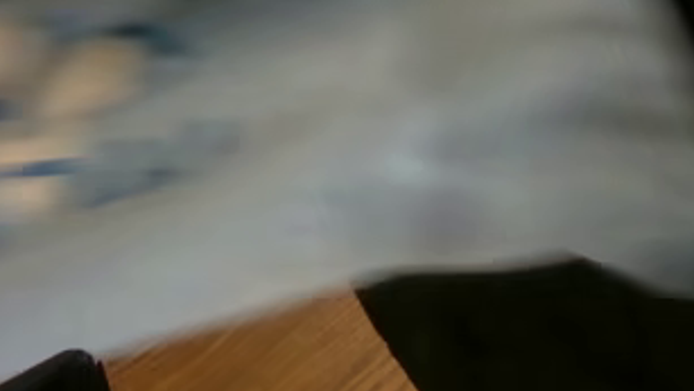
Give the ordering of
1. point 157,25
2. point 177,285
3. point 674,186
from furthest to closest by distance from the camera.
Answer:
point 177,285 → point 157,25 → point 674,186

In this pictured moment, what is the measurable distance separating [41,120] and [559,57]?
0.810 feet

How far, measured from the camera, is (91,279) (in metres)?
0.394

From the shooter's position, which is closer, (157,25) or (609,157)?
(609,157)

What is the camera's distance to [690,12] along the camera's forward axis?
0.311m

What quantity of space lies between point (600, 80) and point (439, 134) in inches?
3.11

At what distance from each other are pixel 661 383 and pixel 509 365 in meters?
0.073

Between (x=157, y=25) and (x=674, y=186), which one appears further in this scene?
(x=157, y=25)

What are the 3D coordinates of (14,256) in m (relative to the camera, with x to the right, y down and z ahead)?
(-0.162, 0.029, 0.393)

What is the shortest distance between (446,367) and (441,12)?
174mm

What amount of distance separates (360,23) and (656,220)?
6.59 inches

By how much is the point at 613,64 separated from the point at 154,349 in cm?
27.3

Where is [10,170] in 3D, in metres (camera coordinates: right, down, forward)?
(-0.160, -0.013, 0.377)

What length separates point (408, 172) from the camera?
1.154ft

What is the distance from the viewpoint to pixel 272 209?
0.369 meters

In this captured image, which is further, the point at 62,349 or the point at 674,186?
the point at 62,349

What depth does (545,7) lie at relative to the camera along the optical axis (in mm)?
323

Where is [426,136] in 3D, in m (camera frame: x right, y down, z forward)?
(0.038, -0.028, 0.345)

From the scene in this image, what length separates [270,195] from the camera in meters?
0.366

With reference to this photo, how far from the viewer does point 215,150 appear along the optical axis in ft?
1.188

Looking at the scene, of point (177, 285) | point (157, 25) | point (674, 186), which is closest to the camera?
point (674, 186)

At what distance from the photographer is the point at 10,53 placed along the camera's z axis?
36.9 centimetres

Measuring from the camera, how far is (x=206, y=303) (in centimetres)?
39.1
